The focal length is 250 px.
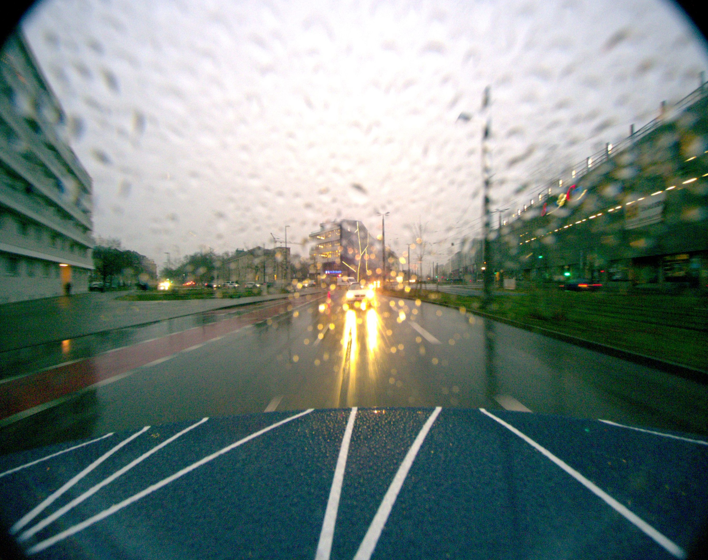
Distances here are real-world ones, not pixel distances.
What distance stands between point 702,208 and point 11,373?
5361 cm

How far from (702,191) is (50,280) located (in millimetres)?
72091

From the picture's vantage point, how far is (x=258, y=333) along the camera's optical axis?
27.7 feet

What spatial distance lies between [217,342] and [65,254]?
118ft

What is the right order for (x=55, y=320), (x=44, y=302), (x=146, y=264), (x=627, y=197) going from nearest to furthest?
(x=55, y=320) < (x=44, y=302) < (x=627, y=197) < (x=146, y=264)

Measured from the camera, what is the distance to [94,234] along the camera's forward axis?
41.0 meters

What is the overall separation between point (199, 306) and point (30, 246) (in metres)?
17.5

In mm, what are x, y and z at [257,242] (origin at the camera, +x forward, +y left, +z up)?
(30490, 12022, 4902)

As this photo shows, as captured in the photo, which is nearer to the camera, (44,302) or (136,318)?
(136,318)

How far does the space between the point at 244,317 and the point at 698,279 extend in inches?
1951

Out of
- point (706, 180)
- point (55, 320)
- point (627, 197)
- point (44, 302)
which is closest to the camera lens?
point (55, 320)

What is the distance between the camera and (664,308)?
502 inches

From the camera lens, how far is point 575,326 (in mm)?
7253

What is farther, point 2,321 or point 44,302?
point 44,302

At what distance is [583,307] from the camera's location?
14.1 meters

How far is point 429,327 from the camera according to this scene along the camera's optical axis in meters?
8.36

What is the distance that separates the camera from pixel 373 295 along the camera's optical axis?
1661 cm

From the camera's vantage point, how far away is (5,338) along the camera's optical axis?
26.8ft

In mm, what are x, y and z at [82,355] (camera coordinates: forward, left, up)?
(6400, 7034, -1856)

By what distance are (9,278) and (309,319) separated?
2527 cm

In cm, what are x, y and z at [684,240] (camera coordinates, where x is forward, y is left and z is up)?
(3118, -4126, 530)

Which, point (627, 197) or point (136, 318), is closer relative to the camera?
point (136, 318)

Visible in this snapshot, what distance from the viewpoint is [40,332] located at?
9.10 m
